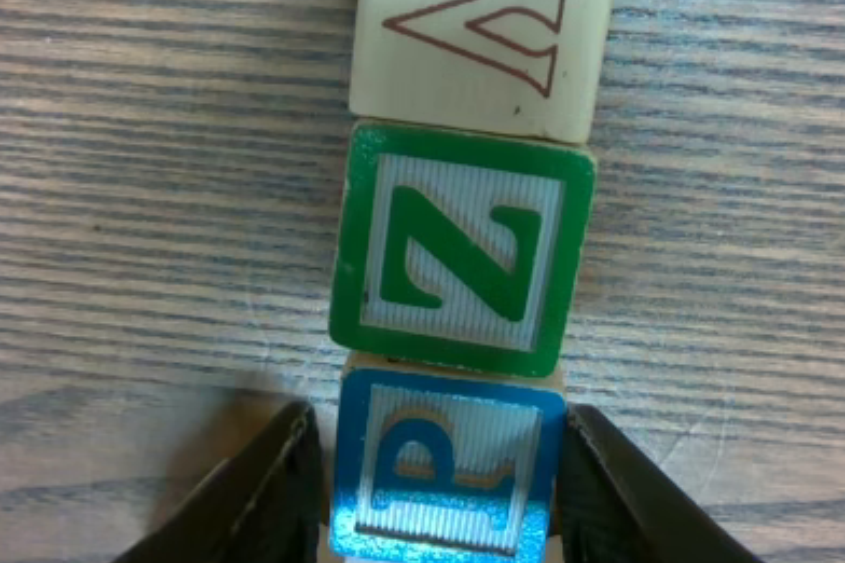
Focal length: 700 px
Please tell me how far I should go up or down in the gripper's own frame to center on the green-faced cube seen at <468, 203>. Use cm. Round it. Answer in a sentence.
The vertical component of the green-faced cube seen at <468, 203>'s offset from the gripper axis, in the wrist image, is 3 cm up.
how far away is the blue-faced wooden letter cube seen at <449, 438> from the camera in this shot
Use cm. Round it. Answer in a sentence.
The estimated depth of the blue-faced wooden letter cube seen at <449, 438> from the camera is 9 cm.
